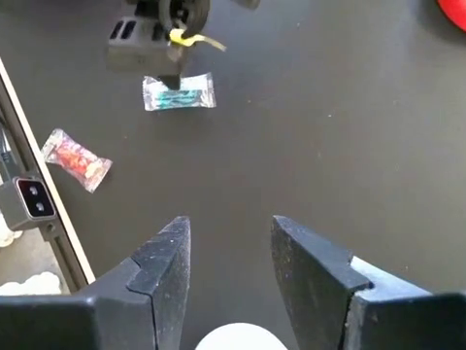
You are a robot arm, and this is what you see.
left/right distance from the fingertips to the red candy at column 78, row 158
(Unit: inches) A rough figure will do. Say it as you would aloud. Six inches left.
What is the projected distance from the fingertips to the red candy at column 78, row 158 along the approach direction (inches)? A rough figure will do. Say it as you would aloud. Nine inches.
